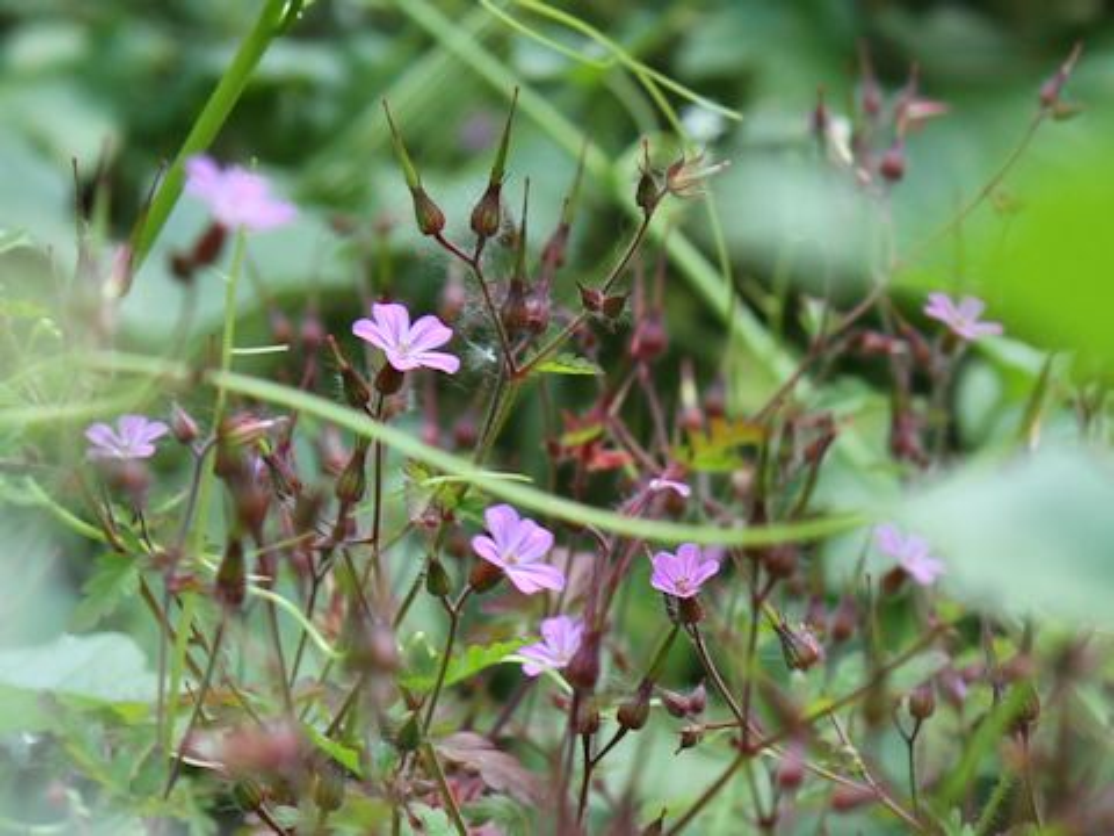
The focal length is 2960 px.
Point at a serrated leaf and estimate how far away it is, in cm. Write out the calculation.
Location: (465, 665)
Edges: (402, 686), (532, 639)
Size in pixels = √((532 − 402)² + (686 − 639)²) = 138 px
Physical size ≈ 1.9 cm
Distance = focal length × physical size / size in pixels = 2960 × 1.9 / 138 = 40.8 cm
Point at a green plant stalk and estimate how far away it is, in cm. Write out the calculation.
Location: (488, 479)
Edges: (84, 361), (864, 521)
Size in pixels = √((864 − 84)² + (521 − 361)²) = 796 px
Physical size ≈ 9.9 cm
Distance = focal length × physical size / size in pixels = 2960 × 9.9 / 796 = 36.8 cm
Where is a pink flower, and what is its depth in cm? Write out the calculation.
Location: (235, 196)
Edges: (186, 170), (288, 221)
Size in pixels = √((288 − 186)² + (221 − 170)²) = 114 px
Physical size ≈ 1.4 cm
Distance = focal length × physical size / size in pixels = 2960 × 1.4 / 114 = 36.4 cm
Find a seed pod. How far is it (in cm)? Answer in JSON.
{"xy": [233, 577], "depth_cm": 36.2}
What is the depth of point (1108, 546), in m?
0.287
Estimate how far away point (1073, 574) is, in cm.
28.3
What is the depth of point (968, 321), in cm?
49.5
